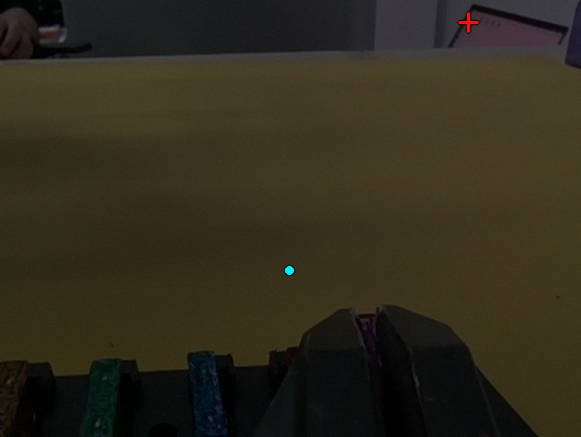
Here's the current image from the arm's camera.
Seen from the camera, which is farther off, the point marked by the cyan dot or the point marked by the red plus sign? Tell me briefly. It's the point marked by the red plus sign.
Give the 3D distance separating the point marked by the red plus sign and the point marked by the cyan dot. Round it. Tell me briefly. About 1.31 metres, straight-line.
